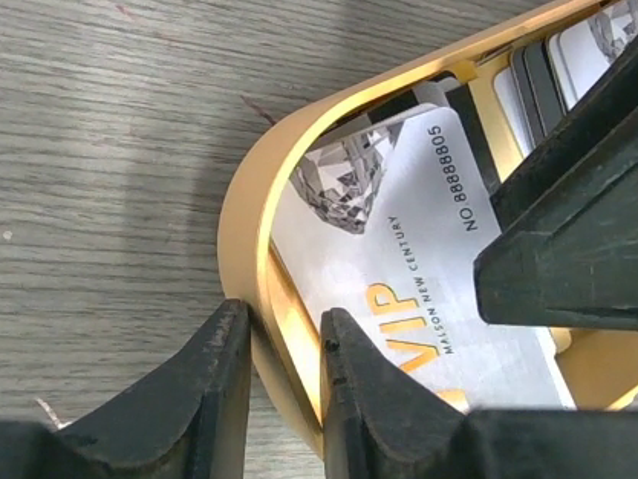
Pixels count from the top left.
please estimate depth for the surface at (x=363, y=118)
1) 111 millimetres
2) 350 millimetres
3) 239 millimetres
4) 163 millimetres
4) 163 millimetres
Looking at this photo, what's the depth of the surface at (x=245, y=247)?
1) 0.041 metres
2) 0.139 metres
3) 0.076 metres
2) 0.139 metres
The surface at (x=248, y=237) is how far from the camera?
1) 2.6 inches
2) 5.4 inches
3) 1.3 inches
2) 5.4 inches
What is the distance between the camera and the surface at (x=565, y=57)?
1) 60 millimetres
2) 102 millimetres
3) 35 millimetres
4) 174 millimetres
4) 174 millimetres
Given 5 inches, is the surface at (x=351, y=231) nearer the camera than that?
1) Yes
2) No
2) No
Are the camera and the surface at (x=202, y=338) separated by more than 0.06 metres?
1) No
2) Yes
2) Yes
